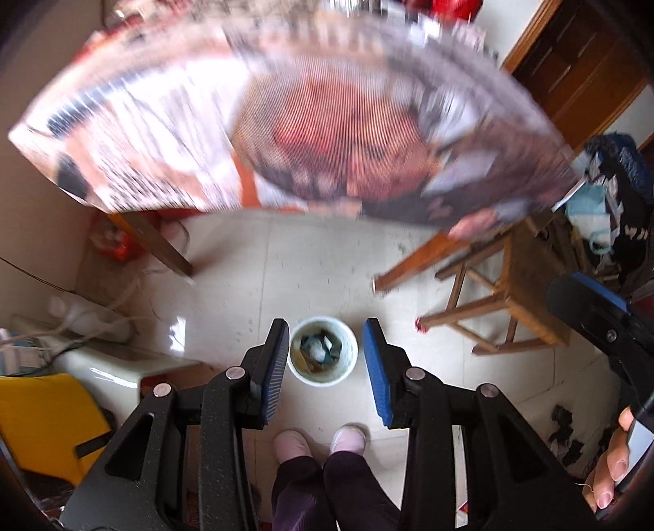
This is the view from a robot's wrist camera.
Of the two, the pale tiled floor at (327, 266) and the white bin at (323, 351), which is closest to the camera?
The white bin is closer to the camera.
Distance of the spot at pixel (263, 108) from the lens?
It's roughly 17.2 cm from the lens.
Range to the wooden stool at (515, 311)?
Maybe 46.1 cm.
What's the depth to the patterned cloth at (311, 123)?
Approximately 18.8 cm.
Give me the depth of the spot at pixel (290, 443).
The spot at pixel (290, 443) sits about 61.0 cm away.
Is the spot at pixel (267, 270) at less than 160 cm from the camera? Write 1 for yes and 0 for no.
1
